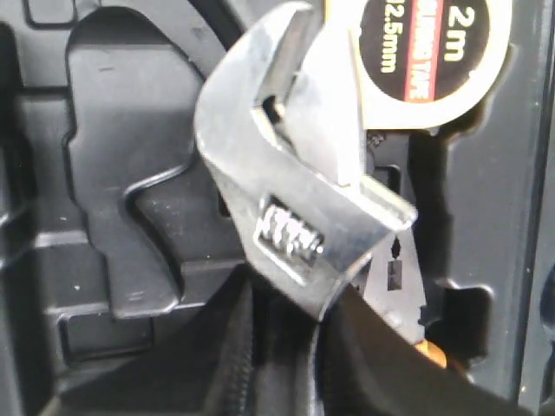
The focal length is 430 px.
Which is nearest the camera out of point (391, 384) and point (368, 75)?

point (391, 384)

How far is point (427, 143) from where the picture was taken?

15.7 centimetres

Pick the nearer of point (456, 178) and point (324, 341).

point (324, 341)

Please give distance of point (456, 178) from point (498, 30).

5.0 centimetres

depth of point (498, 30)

14.2 centimetres

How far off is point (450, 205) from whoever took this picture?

15.6 centimetres

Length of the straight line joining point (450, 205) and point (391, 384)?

10.7 centimetres

